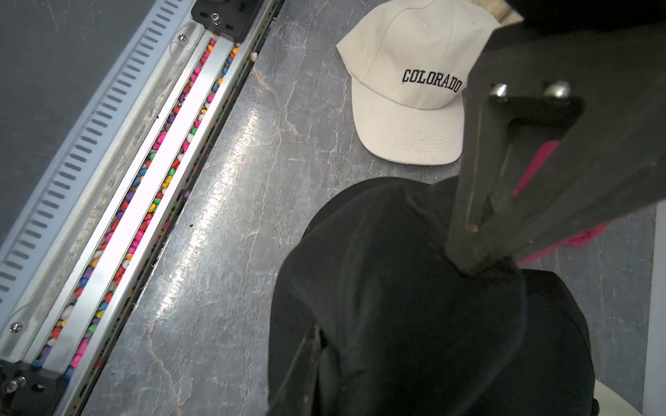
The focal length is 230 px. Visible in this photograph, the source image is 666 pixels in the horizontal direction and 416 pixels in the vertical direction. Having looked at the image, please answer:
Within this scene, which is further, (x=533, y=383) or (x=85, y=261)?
(x=85, y=261)

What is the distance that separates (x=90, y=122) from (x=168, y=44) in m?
0.131

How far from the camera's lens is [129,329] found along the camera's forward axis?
25.7 centimetres

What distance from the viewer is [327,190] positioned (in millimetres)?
315

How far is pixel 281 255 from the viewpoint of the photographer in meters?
0.293

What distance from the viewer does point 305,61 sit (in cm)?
33.7

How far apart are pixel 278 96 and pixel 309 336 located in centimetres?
30.7

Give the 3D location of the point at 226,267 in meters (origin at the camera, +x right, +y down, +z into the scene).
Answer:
(-0.130, 0.073, 0.281)

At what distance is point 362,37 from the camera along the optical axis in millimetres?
329

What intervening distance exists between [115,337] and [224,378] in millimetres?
125

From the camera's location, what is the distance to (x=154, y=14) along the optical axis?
0.310 m

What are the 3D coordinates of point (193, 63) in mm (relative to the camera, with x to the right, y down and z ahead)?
(-189, -173, 312)

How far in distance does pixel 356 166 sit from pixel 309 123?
8.6 cm

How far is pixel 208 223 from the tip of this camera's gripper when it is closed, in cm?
24.6

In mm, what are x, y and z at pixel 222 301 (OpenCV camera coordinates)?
(-133, 109, 275)

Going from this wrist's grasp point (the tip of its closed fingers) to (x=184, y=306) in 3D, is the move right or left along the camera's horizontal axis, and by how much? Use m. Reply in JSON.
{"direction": "left", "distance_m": 0.174}

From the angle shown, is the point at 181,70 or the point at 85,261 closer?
the point at 85,261

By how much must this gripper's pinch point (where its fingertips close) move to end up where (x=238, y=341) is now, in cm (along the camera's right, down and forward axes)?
(-11.3, 10.1, 17.7)

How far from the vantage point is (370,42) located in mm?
323

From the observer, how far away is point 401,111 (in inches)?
12.88

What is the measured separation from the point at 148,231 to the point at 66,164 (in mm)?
117

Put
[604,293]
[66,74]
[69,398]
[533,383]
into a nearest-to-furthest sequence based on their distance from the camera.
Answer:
[533,383]
[69,398]
[66,74]
[604,293]

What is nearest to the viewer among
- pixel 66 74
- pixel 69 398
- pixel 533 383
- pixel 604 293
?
pixel 533 383

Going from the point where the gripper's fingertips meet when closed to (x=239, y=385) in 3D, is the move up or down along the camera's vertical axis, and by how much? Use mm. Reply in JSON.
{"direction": "down", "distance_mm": 144}

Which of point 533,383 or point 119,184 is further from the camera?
point 119,184

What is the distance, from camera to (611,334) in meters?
0.354

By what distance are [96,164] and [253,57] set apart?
229 mm
